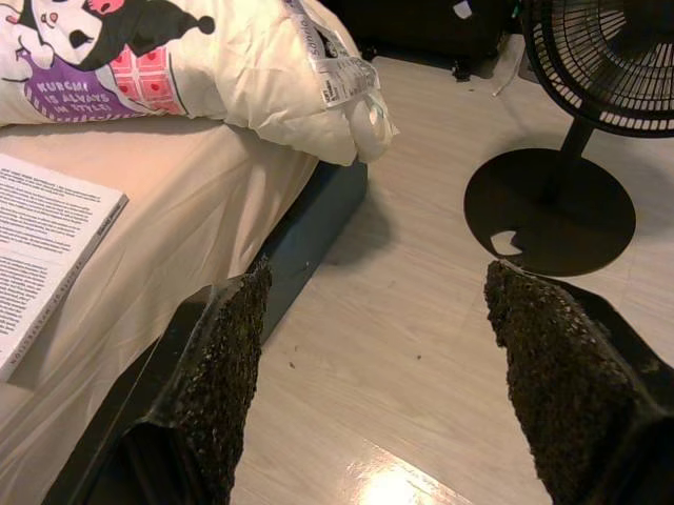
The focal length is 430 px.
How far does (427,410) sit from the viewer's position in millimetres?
729

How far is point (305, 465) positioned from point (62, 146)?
582 millimetres

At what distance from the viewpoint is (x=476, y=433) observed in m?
0.701

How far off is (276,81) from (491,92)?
85.7cm

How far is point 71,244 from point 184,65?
0.676 feet

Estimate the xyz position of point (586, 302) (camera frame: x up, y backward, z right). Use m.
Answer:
(-0.009, -0.078, 0.044)

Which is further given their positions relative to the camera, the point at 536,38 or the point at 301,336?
the point at 301,336

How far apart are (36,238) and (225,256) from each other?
20.3 cm

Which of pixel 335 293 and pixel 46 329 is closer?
pixel 46 329

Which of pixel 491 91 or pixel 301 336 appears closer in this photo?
pixel 301 336

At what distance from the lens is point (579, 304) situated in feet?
0.253

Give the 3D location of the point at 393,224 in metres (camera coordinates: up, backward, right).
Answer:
(0.057, -0.938, 0.118)

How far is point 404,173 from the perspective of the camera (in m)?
1.009

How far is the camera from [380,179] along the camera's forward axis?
1008mm

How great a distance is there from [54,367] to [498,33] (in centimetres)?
112.5

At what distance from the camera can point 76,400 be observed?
409 millimetres

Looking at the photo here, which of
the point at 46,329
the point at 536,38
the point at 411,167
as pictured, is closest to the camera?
the point at 46,329

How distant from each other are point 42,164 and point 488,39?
992 mm

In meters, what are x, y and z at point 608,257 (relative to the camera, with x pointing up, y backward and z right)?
(-0.012, -0.825, 0.517)

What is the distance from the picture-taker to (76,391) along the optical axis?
16.06 inches

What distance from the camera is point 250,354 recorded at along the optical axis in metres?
0.094

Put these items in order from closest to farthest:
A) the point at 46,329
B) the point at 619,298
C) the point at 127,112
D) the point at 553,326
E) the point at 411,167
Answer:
the point at 553,326
the point at 46,329
the point at 127,112
the point at 619,298
the point at 411,167

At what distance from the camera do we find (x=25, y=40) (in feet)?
1.414
